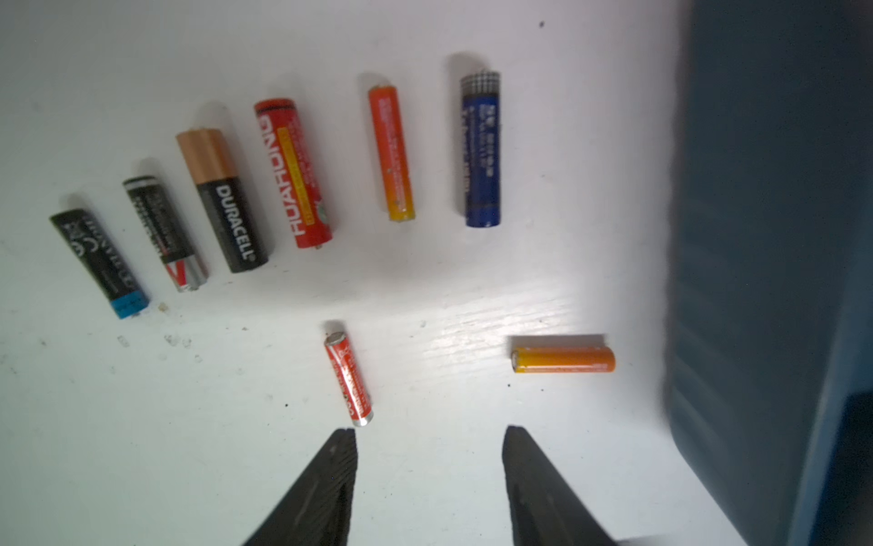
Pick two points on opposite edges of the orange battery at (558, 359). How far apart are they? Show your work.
Physical span ≈ 4.5 cm
Edge pixels: (512, 360), (614, 359)
Apparent span = sqrt((614 - 512)^2 + (360 - 359)^2) = 102 px
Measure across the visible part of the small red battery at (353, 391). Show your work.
Physical span ≈ 4.4 cm
Edge pixels: (333, 333), (365, 424)
Apparent span = sqrt((365 - 333)^2 + (424 - 333)^2) = 96 px
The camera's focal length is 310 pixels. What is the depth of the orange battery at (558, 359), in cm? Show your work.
Depth = focal length * physical span / apparent span = 310 * 4.5 / 102 = 13.7 cm
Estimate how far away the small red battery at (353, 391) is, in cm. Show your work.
Depth = focal length * physical span / apparent span = 310 * 4.4 / 96 = 14.2 cm
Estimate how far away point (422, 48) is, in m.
0.105
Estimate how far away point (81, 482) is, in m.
0.163
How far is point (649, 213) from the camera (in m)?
0.121
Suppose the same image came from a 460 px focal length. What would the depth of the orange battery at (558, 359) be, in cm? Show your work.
Depth = focal length * physical span / apparent span = 460 * 4.5 / 102 = 20.3 cm
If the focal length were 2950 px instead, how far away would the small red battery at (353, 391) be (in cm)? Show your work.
Depth = focal length * physical span / apparent span = 2950 * 4.4 / 96 = 135.2 cm
